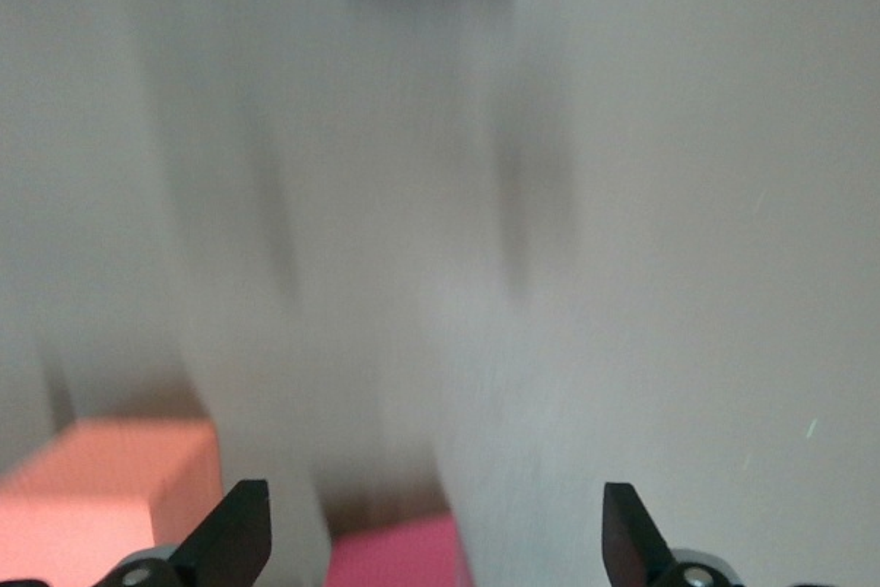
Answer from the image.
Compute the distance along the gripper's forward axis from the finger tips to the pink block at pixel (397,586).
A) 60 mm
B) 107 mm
A)
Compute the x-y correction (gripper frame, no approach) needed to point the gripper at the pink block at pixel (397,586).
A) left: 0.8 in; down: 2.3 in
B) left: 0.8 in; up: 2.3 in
A)
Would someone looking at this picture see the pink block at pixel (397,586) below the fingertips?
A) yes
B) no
A)
